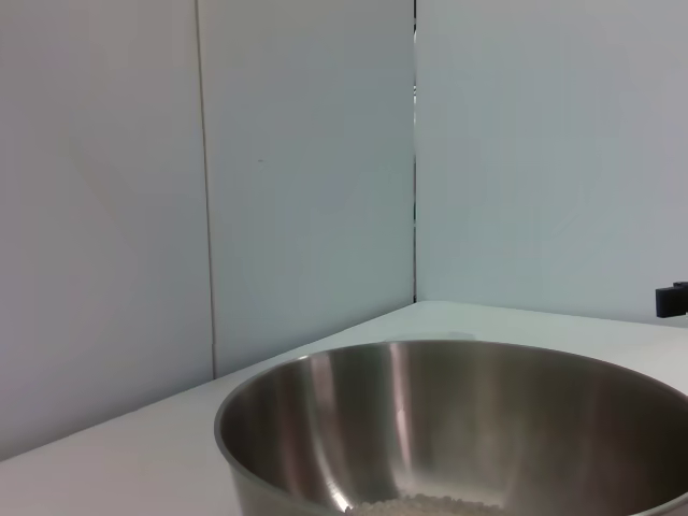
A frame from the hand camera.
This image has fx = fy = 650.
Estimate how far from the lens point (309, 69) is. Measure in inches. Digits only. 28.5
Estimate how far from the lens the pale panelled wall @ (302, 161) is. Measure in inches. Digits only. 28.8
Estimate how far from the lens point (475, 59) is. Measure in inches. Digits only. 34.8
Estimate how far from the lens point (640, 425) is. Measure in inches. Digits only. 11.8
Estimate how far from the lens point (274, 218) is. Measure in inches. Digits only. 27.7
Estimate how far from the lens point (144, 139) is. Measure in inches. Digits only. 21.9
